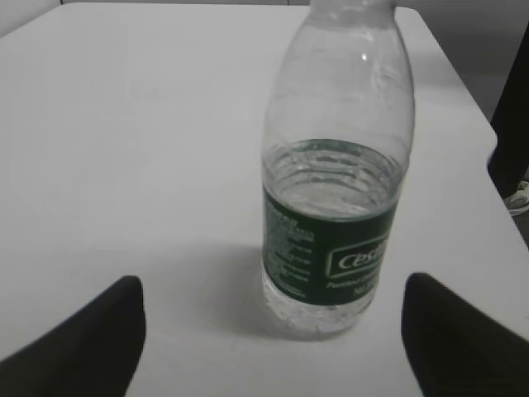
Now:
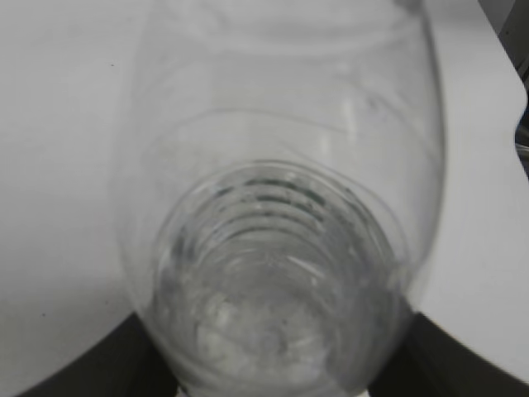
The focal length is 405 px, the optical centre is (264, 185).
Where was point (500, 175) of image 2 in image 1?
[478, 187]
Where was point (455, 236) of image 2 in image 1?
[445, 221]
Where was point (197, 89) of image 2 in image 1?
[252, 133]
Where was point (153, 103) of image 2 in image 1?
[220, 140]
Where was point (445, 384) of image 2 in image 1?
on the gripper
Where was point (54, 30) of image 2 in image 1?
[145, 94]
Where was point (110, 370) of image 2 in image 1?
on the gripper
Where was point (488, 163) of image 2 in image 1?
[468, 180]
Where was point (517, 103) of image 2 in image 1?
[491, 144]
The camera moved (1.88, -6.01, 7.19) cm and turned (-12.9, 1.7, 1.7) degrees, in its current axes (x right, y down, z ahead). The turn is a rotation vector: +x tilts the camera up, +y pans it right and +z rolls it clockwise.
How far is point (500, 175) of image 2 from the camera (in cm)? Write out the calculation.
Match in image 1: (478, 187)
Lens distortion: small
Corrected for the turn = (478, 187) rotated by (12.9, -1.7, -1.7) degrees = (467, 89)
Disparity in y = 89 - 175 = -86 px
Pixels from centre = 89 - 185 = -96 px
Depth = (focal length · move down - pixels from centre · move ahead) / disparity = (405 · (-6.01) - (-96) · 7.19) / (-86) = (-2434.05 - (-690.24)) / (-86) = -1743.81 / (-86) = 20.3 cm
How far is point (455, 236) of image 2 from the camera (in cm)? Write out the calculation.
Match in image 1: (445, 221)
Lens distortion: small
Corrected for the turn = (445, 221) rotated by (12.9, -1.7, -1.7) degrees = (432, 124)
Disparity in y = 124 - 236 = -112 px
Pixels from centre = 124 - 185 = -61 px
Depth = (focal length · move down - pixels from centre · move ahead) / disparity = (405 · (-6.01) - (-61) · 7.19) / (-112) = (-2434.05 - (-438.59)) / (-112) = -1995.46 / (-112) = 17.8 cm
